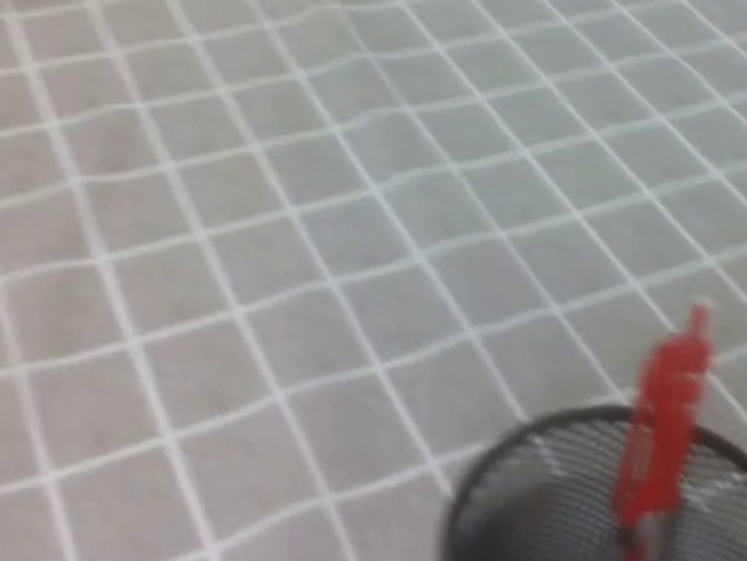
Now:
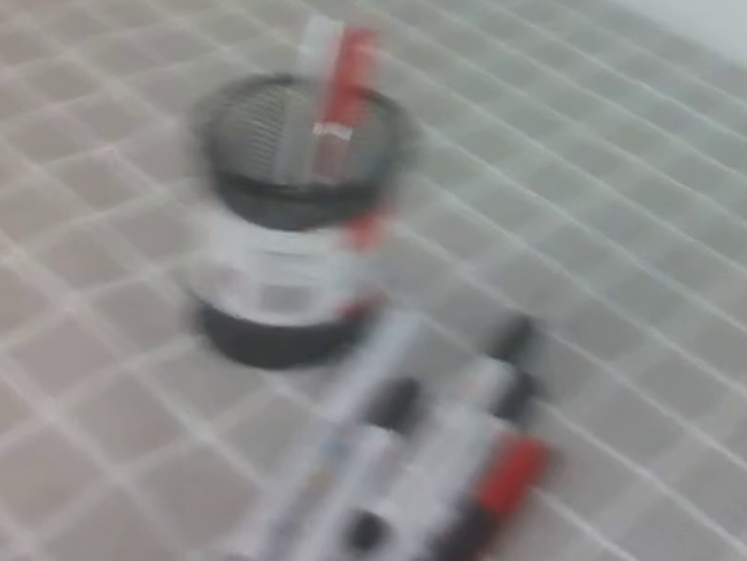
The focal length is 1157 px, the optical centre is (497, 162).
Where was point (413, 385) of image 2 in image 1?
out of view
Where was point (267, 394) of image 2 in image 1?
out of view
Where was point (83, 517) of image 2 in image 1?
out of view
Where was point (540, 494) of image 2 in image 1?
out of view
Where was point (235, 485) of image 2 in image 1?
out of view
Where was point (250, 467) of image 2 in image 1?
out of view
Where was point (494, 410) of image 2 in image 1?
out of view
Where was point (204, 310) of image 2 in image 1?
out of view
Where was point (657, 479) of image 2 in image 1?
out of view
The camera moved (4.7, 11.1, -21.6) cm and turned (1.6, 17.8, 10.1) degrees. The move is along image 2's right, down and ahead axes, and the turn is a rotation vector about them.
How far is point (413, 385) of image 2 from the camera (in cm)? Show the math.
In image 1: out of view, so can't triangulate
Depth by eye ≈ 49.5 cm
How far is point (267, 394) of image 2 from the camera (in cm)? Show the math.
In image 1: out of view, so can't triangulate
Depth by eye ≈ 48.3 cm
